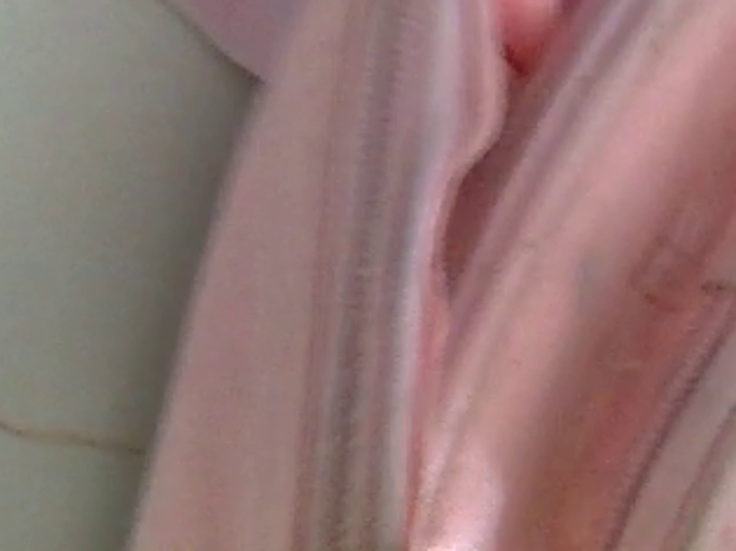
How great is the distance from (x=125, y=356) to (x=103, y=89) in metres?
0.04

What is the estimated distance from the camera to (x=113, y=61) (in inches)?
5.25

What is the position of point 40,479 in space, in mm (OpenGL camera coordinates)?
(-47, -29, -129)

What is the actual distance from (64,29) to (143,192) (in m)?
0.03

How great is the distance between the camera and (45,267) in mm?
128

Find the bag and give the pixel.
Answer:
(671, 239)

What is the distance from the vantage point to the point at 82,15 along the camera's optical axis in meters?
0.13

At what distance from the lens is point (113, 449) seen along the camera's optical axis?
0.450 ft

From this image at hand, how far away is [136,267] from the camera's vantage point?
13.8 cm

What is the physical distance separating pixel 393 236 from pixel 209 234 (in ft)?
0.17

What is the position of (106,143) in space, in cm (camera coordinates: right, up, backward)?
(-3.9, 2.0, -13.4)

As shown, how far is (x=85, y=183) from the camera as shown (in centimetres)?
13.2

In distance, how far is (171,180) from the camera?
0.14 m

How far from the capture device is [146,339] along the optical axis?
0.14m
